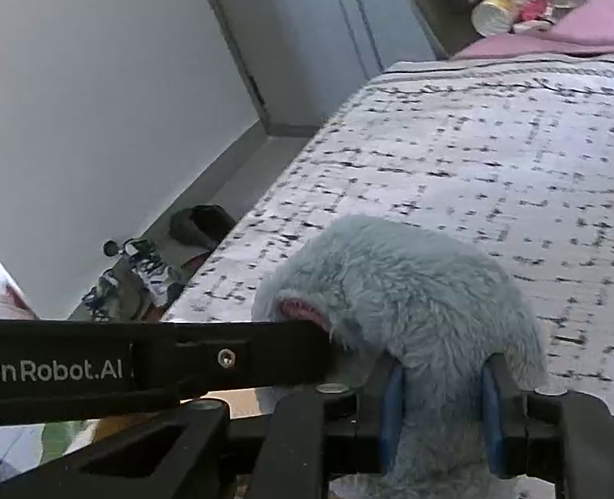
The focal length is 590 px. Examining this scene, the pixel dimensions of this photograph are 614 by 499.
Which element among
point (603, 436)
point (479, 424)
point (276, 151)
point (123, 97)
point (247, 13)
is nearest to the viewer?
point (603, 436)

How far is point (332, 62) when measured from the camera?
154.3 cm

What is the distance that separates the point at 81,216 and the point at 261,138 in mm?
649

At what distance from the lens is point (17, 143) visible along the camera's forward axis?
128.5cm

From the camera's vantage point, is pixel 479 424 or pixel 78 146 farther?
pixel 78 146

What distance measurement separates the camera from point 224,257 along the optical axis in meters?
0.591

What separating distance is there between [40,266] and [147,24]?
689 mm

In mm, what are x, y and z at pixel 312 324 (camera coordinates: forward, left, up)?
(143, -1, -18)

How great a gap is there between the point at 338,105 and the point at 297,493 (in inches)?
64.37

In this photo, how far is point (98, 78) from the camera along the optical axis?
1420mm

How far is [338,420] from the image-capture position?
0.317ft

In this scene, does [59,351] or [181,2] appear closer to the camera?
[59,351]

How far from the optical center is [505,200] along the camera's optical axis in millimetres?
491

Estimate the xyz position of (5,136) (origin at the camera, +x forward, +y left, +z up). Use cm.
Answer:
(125.5, 72.9, 24.9)

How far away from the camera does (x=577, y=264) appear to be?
1.321 ft

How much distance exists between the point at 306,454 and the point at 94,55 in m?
1.522

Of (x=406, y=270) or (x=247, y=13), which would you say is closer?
(x=406, y=270)

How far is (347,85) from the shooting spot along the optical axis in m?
1.569

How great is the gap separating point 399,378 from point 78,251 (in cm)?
146.6

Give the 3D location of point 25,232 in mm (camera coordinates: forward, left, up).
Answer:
(1335, 697, 32)

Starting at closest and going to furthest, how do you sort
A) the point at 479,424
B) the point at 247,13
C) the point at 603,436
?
the point at 603,436 < the point at 479,424 < the point at 247,13

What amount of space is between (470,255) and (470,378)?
1.32 inches

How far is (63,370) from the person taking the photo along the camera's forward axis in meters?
0.093
